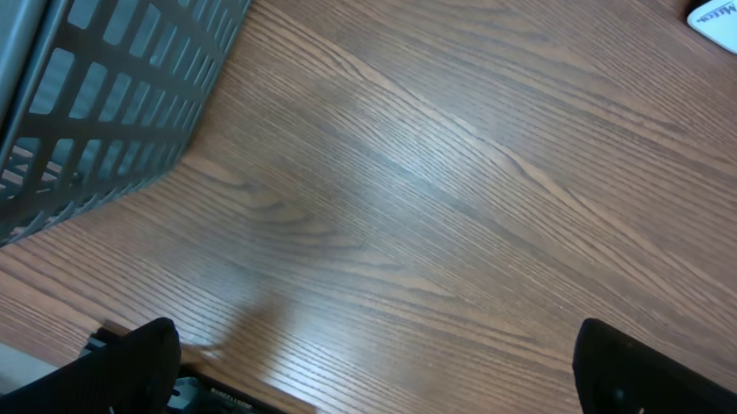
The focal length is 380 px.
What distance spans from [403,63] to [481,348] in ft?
1.05

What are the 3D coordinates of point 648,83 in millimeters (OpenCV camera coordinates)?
(302, -134, 402)

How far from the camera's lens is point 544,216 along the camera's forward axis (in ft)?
1.35

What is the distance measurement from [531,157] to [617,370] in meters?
0.36

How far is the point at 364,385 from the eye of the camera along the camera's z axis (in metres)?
0.42

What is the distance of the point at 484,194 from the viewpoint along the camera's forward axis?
40.2 centimetres

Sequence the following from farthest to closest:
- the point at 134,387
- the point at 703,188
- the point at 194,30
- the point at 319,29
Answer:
the point at 703,188
the point at 319,29
the point at 194,30
the point at 134,387

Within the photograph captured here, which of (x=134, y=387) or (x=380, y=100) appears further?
(x=380, y=100)

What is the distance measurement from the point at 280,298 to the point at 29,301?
255 millimetres

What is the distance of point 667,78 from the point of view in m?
0.40

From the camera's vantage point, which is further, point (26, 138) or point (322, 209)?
point (322, 209)

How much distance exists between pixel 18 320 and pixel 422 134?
45.9cm

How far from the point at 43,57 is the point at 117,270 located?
31.2 cm

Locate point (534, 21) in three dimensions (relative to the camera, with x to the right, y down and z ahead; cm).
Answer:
(17.0, -19.1, 38.4)

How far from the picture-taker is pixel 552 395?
0.44 meters

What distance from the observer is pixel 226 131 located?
376 millimetres

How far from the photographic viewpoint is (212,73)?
1.039 feet

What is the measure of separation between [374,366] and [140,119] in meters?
0.33

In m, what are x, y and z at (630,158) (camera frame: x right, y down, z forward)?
(0.289, -0.053, 0.410)

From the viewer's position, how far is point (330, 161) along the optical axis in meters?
0.39

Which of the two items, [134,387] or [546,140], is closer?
[134,387]

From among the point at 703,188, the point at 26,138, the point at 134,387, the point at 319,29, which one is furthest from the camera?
the point at 703,188

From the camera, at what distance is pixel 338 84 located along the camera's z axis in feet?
1.24
